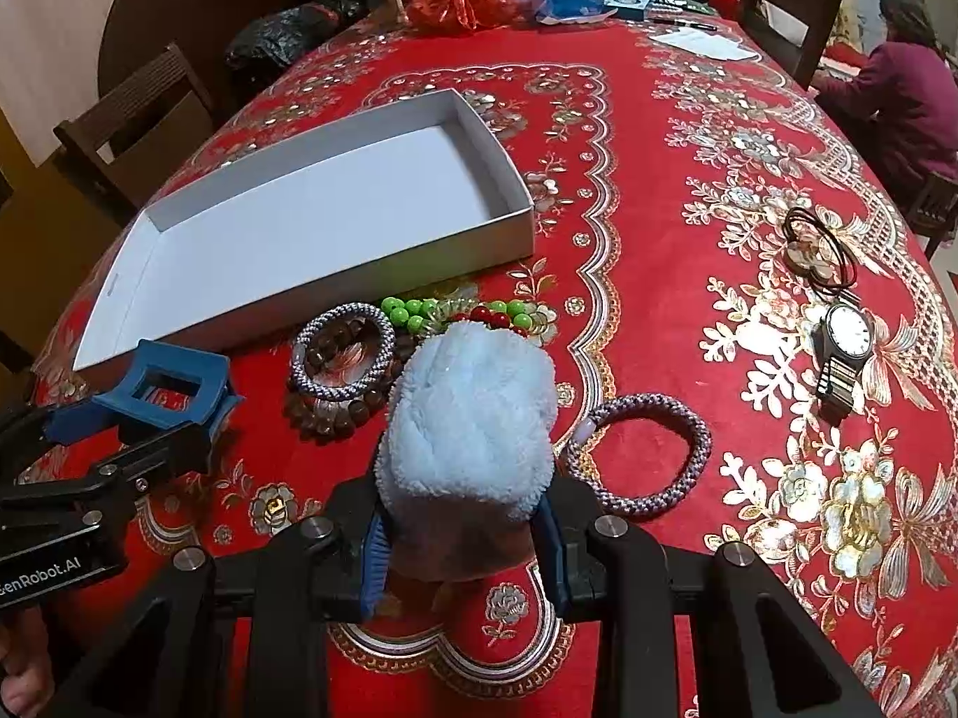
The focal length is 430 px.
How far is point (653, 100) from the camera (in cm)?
35.2
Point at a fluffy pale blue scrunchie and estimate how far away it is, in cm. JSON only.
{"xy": [463, 462], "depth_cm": 8.3}
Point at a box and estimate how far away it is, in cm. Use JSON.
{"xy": [386, 200], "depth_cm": 30.7}
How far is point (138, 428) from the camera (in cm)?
15.9
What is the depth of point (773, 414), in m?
0.16
